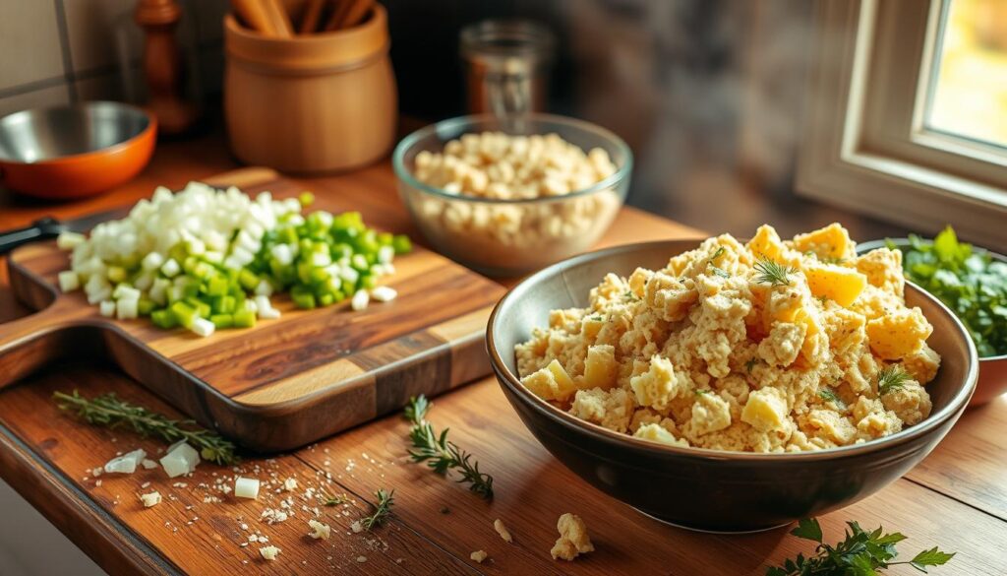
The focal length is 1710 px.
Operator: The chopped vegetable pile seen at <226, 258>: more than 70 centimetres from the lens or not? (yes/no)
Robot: yes
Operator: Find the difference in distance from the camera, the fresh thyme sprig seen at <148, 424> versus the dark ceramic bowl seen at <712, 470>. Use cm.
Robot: around 20.0 centimetres
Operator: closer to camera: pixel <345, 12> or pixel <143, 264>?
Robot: pixel <143, 264>
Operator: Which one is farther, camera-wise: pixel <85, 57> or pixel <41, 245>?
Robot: pixel <85, 57>
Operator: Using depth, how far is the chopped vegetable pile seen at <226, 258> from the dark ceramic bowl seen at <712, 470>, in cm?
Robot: around 44.4 centimetres
